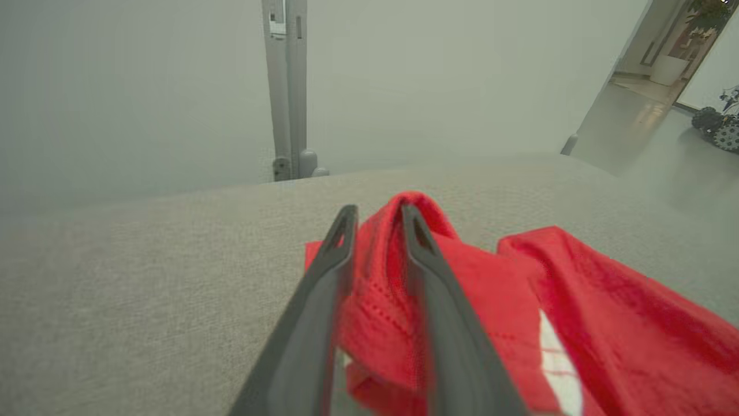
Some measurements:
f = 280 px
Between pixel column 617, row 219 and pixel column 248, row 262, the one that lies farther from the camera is pixel column 617, row 219.
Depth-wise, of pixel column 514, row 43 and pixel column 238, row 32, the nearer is pixel column 238, row 32.
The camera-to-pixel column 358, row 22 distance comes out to 51 cm.
